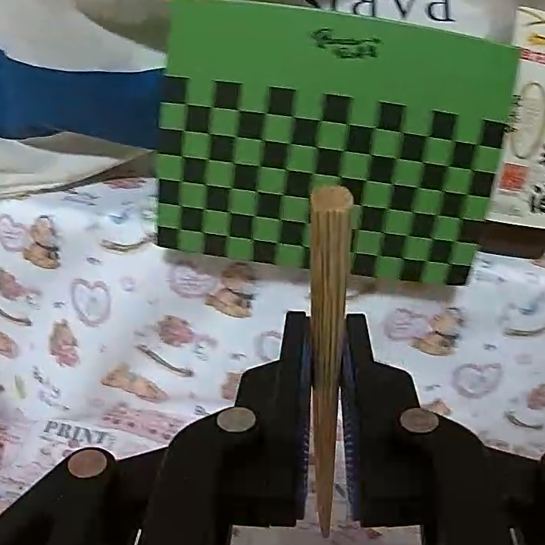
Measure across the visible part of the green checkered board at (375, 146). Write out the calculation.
Physical size: about 17.2 cm
Endpoints: (160, 120), (498, 162)
Size in the image = sqrt((498 - 160)^2 + (162 - 120)^2) = 341 px
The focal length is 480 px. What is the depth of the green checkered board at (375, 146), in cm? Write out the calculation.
Depth = focal length * physical size / size in the image = 480 * 17.2 / 341 = 24.2 cm
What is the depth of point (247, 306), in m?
0.281
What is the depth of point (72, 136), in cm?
30.1
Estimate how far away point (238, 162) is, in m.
0.232
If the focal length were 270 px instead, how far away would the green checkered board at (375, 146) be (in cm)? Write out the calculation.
Depth = focal length * physical size / size in the image = 270 * 17.2 / 341 = 13.6 cm
